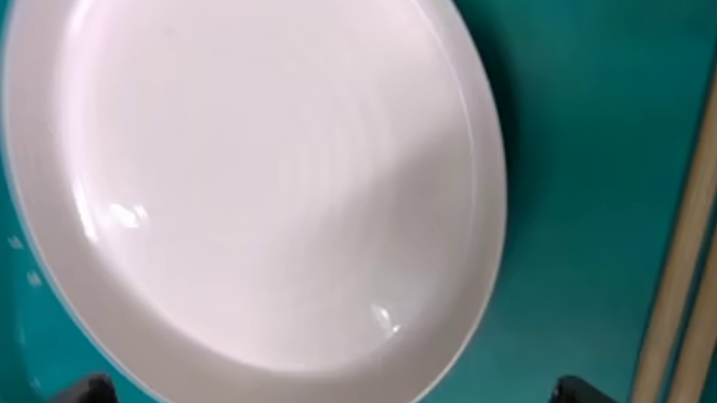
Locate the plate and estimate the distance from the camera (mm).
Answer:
(247, 124), 202mm
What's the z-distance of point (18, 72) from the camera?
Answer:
232mm
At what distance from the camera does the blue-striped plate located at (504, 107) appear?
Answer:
no blue-striped plate visible
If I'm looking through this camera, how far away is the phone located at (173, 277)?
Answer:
not in view
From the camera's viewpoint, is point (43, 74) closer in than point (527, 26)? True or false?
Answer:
false
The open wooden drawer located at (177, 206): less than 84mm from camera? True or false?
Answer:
not in the image
